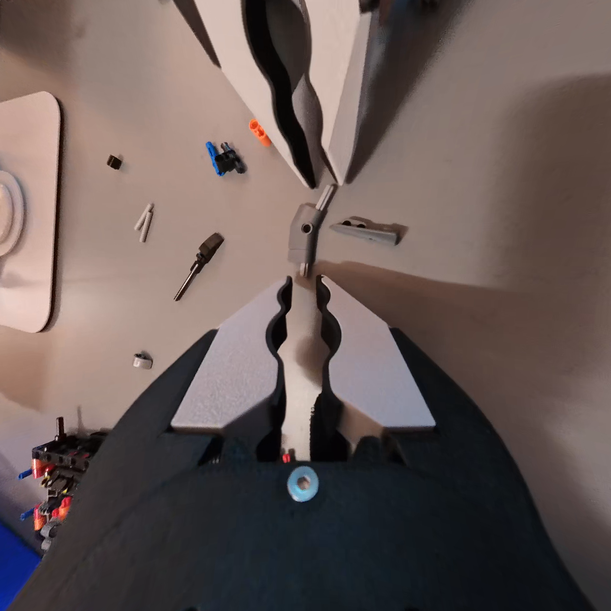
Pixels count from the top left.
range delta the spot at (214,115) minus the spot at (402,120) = 4.1 cm
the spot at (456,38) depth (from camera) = 12.7 cm
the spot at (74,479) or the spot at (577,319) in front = the spot at (577,319)
